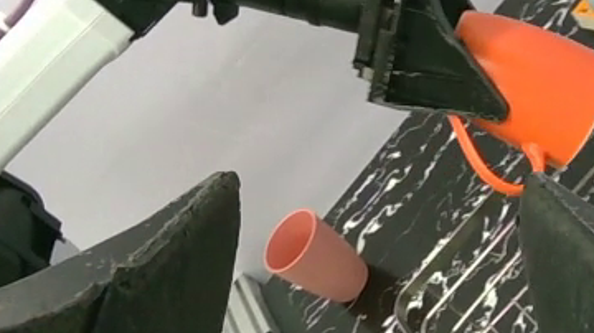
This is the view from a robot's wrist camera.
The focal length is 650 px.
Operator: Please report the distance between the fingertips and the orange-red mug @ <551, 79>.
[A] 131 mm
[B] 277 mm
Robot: B
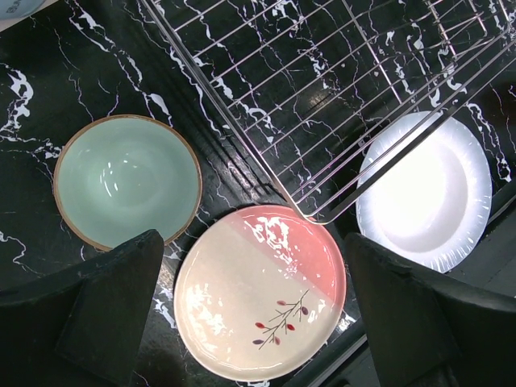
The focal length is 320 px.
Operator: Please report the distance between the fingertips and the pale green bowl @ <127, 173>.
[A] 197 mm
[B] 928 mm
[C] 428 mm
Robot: A
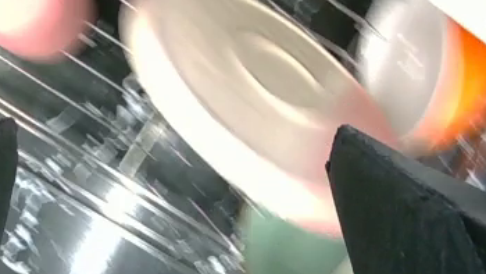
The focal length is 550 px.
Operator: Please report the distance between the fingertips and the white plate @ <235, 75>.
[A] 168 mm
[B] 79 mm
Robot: A
